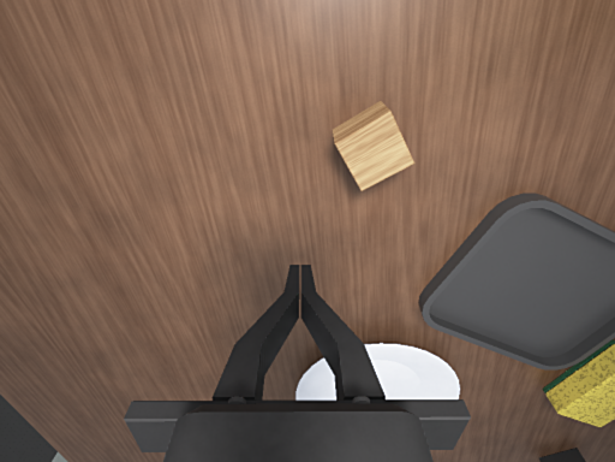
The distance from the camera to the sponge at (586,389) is fifteen inches.
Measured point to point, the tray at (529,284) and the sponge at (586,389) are seven inches apart.
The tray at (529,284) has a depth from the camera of thirteen inches.
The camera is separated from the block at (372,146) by nine inches.
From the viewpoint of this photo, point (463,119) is ten inches away.
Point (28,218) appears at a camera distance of twelve inches.
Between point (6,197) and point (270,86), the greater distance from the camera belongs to point (6,197).
